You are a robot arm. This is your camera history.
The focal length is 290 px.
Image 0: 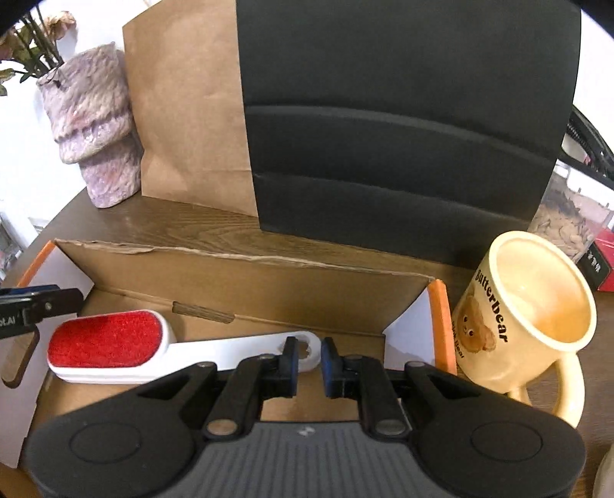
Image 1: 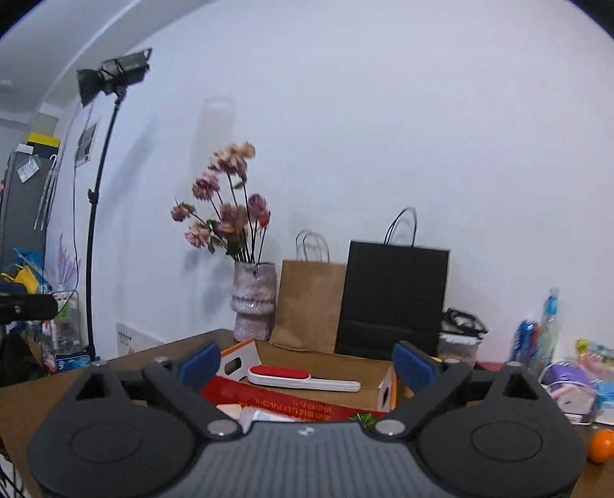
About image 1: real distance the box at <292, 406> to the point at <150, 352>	44.3 centimeters
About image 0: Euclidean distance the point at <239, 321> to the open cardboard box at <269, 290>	4.6 centimeters
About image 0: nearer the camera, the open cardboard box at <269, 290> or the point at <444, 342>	the point at <444, 342>
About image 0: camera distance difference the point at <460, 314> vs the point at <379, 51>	4.1 centimeters
